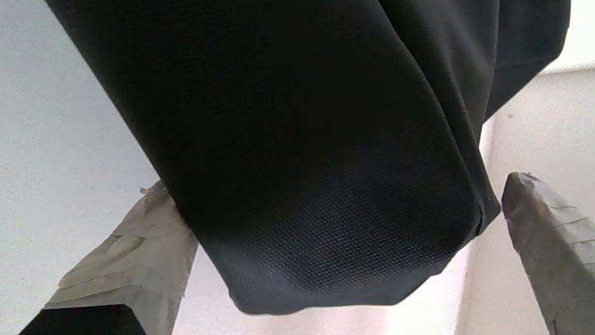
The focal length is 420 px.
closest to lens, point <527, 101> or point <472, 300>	point <472, 300>
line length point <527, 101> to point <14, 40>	24 inches
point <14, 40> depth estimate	6 inches
